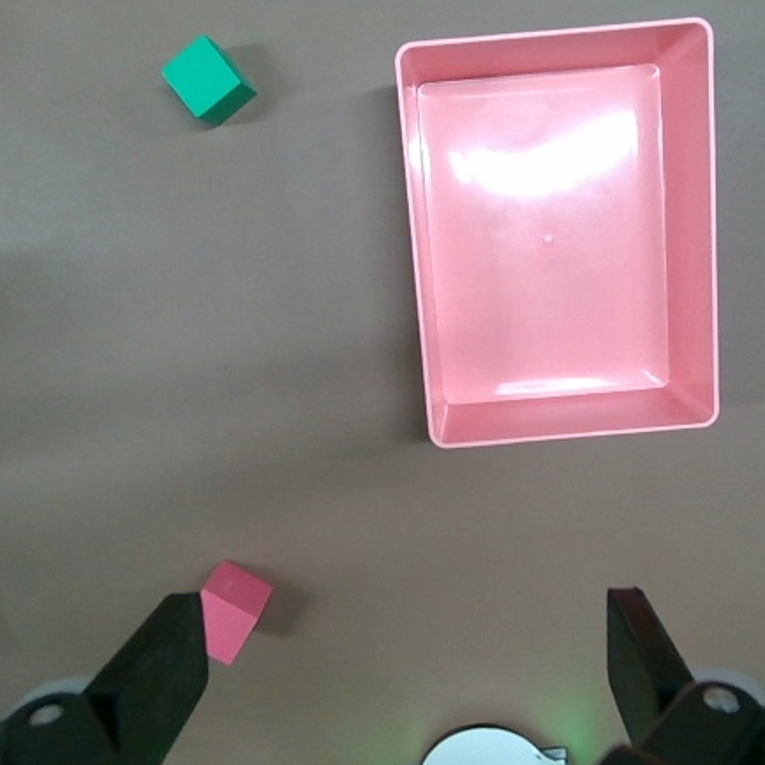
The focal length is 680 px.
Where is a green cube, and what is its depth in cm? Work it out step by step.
Pixel: (203, 74)
Edge pixels: (183, 102), (232, 62)
Size in the image = sqrt((232 - 183)^2 + (102 - 62)^2) = 63 px
Real size: about 5.3 cm
Depth = focal length * real size / size in the image = 680 * 5.3 / 63 = 57.2 cm
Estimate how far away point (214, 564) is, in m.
0.700
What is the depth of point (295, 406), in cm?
66.7
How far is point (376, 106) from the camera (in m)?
0.613
